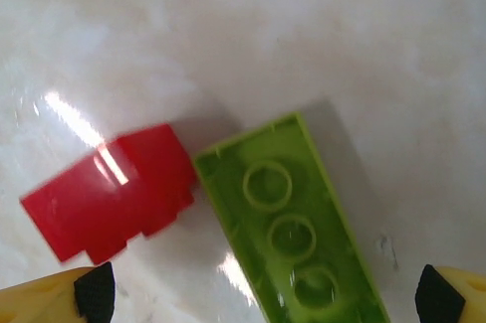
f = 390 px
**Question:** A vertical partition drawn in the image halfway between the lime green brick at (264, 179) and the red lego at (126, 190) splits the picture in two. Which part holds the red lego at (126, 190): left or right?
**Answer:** left

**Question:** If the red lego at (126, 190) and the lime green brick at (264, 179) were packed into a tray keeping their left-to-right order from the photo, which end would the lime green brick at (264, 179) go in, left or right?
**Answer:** right

